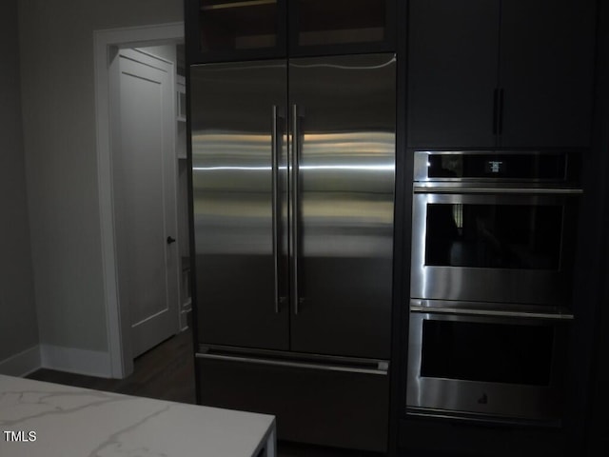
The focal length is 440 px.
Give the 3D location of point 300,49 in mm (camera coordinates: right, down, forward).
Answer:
(-21, -863, 2105)

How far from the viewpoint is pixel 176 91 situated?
409cm

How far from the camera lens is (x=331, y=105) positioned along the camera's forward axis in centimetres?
209

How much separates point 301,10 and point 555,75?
1204 mm

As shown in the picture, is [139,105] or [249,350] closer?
[249,350]

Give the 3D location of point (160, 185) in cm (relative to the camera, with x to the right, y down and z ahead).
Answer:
(-127, -38, 384)

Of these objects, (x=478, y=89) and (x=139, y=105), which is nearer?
(x=478, y=89)

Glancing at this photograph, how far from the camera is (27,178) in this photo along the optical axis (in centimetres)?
323

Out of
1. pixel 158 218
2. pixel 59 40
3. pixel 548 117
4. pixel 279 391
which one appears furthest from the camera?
pixel 158 218

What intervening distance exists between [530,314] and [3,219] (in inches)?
132

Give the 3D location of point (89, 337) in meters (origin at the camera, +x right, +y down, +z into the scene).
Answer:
(-1.60, 0.81, 3.24)

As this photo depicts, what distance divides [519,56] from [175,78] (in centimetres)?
300

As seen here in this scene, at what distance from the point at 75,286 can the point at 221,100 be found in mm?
1959

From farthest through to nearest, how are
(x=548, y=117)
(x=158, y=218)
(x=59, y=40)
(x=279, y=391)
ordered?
(x=158, y=218) → (x=59, y=40) → (x=279, y=391) → (x=548, y=117)

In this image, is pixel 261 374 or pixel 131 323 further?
pixel 131 323

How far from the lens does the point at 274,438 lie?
1097 mm

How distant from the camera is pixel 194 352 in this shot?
2383 mm

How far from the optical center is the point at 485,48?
6.43ft

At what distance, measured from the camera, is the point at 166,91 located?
12.7 feet

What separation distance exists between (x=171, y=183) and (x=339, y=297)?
2.43 metres

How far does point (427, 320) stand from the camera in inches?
83.2

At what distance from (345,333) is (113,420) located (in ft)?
4.34

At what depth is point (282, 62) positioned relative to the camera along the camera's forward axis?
6.97ft
